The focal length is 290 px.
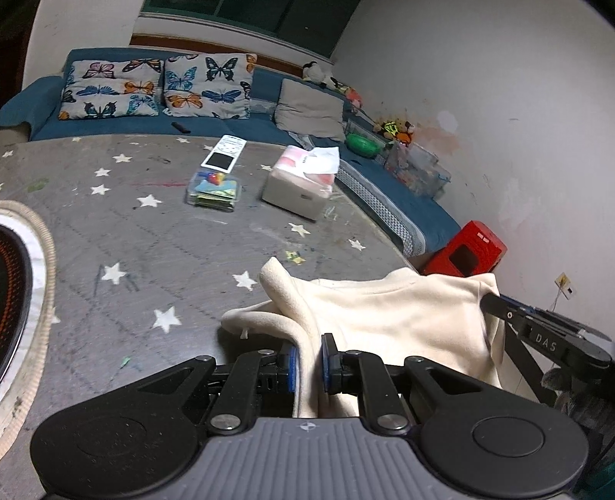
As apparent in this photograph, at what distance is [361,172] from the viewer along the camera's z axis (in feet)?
5.492

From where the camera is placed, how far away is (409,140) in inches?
79.13

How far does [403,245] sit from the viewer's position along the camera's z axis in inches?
54.84

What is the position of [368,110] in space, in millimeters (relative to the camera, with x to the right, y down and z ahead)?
(547, -1485, 2318)

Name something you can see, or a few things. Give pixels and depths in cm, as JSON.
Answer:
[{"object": "grey star-patterned table", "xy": [154, 239], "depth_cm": 25.7}, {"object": "cream fleece garment", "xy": [392, 319], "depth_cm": 22.8}, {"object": "white remote", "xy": [225, 154], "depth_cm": 42.1}]

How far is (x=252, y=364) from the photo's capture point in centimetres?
9.4

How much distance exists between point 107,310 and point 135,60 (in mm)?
1803

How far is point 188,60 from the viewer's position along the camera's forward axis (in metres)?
1.289

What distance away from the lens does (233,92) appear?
156.9 centimetres

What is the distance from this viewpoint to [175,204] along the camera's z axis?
308 millimetres

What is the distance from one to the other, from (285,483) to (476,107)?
2293 mm

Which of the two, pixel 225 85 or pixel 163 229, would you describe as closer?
pixel 163 229

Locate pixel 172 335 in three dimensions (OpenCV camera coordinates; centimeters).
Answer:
(-10.5, 5.0, 19.7)

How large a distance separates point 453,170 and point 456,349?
201.9cm

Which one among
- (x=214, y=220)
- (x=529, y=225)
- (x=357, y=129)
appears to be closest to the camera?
(x=214, y=220)

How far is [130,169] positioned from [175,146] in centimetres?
11.6

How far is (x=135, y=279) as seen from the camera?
216 mm

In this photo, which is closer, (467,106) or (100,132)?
(100,132)
